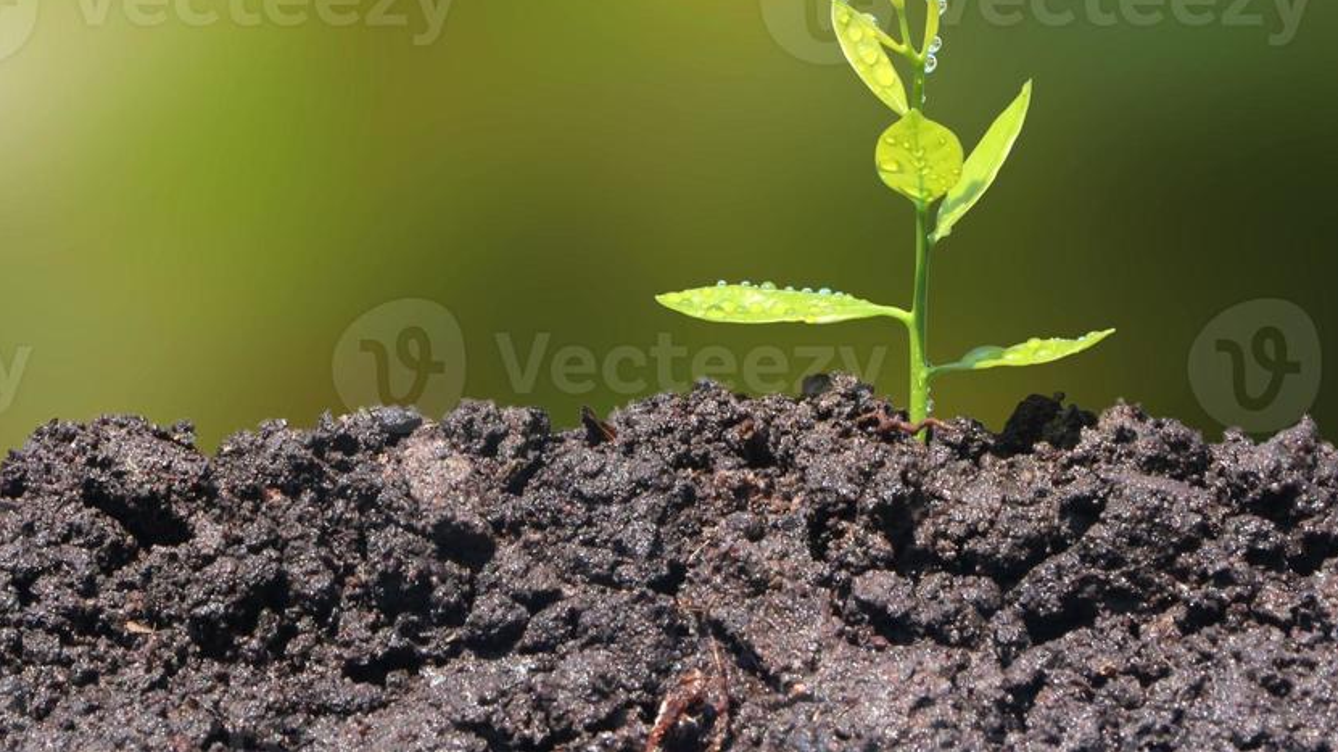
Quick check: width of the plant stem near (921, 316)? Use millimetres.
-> 1 mm
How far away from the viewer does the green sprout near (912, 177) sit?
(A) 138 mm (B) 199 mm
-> (B) 199 mm
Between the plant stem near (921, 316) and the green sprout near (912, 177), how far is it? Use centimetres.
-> 1.0 cm
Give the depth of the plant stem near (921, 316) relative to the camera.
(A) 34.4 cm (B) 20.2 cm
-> (B) 20.2 cm
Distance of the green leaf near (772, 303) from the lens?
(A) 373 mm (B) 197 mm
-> (B) 197 mm
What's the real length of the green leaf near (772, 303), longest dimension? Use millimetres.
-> 17 mm
